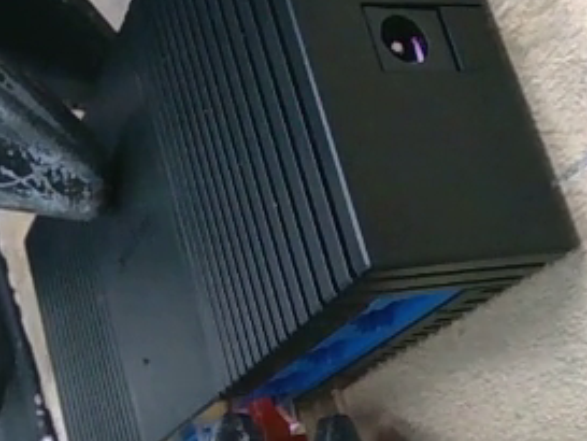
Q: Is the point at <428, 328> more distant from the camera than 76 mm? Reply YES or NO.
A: YES
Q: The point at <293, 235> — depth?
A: 111 mm
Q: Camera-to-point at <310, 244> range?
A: 108 mm
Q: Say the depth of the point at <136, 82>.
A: 154 mm
